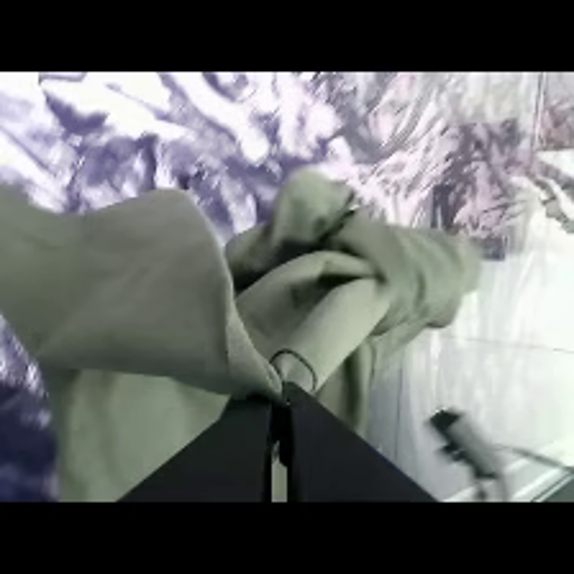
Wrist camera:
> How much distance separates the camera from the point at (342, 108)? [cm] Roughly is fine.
47
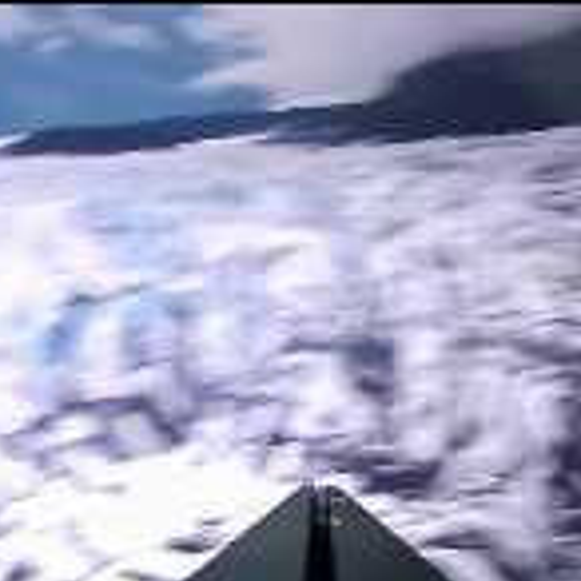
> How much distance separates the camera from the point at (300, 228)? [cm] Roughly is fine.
72
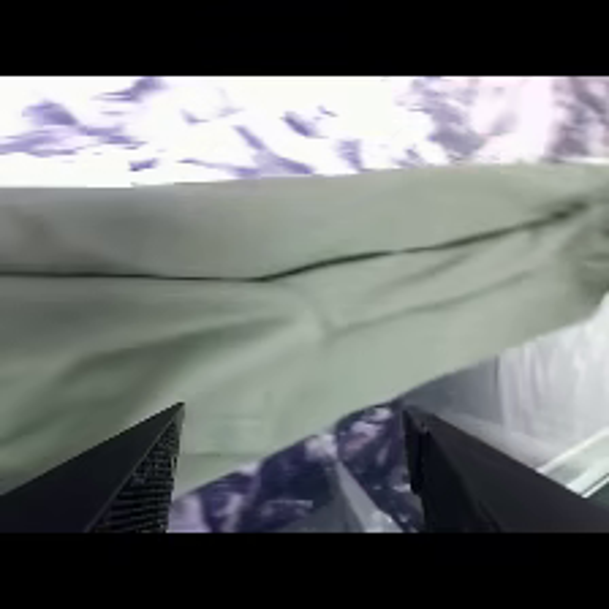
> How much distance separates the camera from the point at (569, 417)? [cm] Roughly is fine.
73
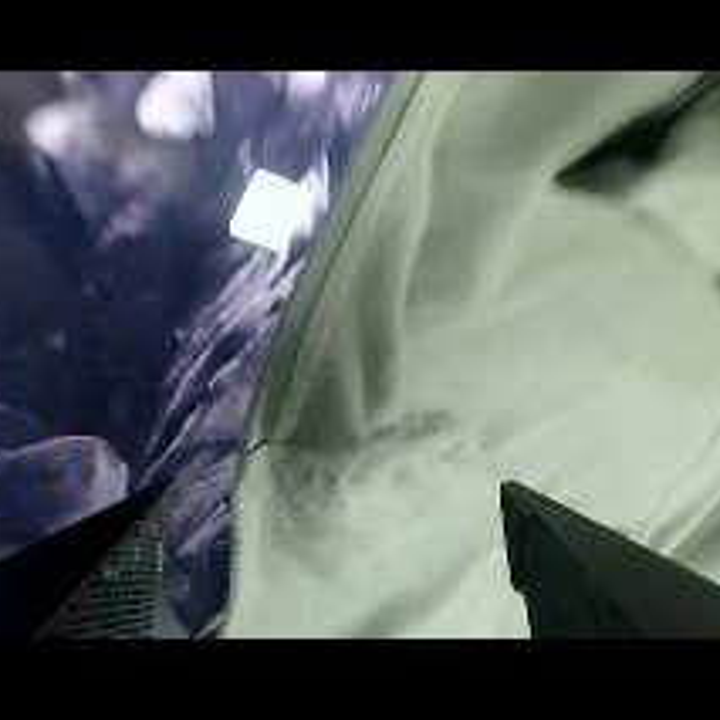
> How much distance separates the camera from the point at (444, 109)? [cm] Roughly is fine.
20
